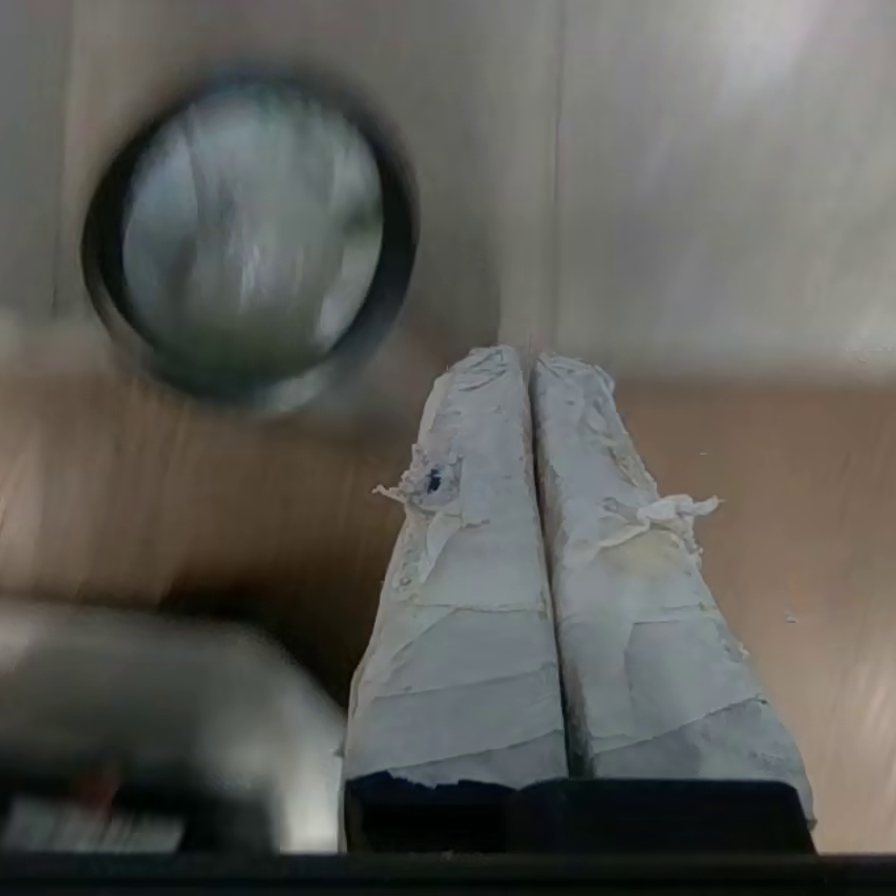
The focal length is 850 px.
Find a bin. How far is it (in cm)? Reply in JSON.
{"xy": [394, 258], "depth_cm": 50.1}
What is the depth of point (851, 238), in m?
0.775
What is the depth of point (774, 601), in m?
0.781
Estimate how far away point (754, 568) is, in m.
0.782
